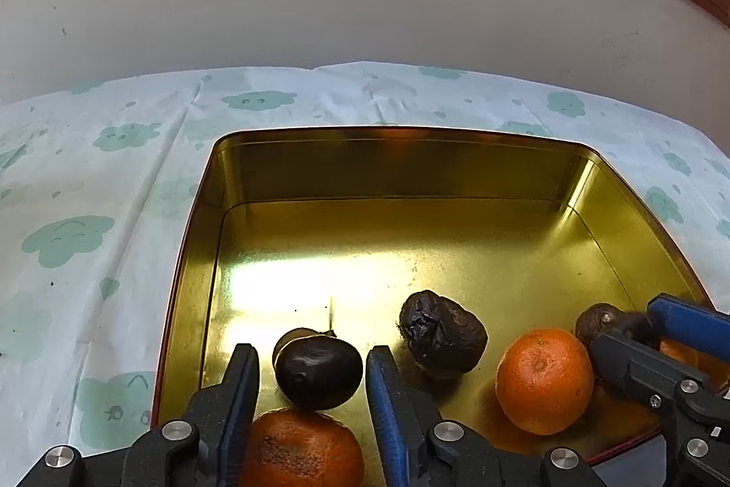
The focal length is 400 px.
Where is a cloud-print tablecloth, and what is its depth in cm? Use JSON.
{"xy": [51, 268], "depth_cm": 19.9}
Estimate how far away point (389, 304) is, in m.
0.184
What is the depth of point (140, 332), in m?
0.172
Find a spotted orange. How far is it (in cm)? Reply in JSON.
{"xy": [302, 458], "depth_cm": 10.5}
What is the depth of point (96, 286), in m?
0.190
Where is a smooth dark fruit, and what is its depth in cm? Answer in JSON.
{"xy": [318, 374], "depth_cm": 11.3}
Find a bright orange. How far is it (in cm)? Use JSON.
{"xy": [543, 381], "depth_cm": 11.9}
